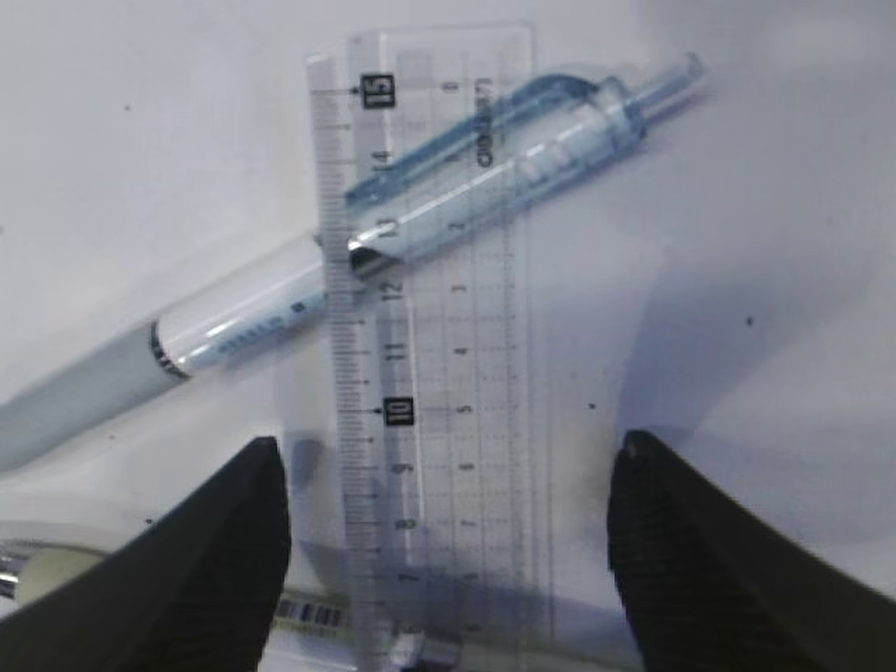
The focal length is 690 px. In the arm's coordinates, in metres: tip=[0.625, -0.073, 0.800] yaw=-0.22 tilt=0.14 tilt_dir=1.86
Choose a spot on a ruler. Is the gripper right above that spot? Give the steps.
Ruler: pixel (443, 468)
Spot straight below the gripper: (444, 446)
Gap right in the image ≈ 0.000 m
Gap up in the image ≈ -0.004 m
Image right, in the arm's axes = (cos(yaw), sin(yaw)) = (cos(-0.22), sin(-0.22)) = (0.976, -0.218)
Image up, in the arm's axes = (-sin(yaw), cos(yaw)) = (0.218, 0.976)
Move = gap right · image right + gap up · image up = 0.000 · (0.976, -0.218) + (-0.004) · (0.218, 0.976) = (-0.001, -0.004) m
Goal = tip + move = (0.625, -0.073) + (-0.001, -0.004) = (0.624, -0.077) m
Distance to move = √((-0.001)² + (-0.004)²) = 0.004 m
Lined up (within 0.02 m)? 0.004 < 0.02, so yes
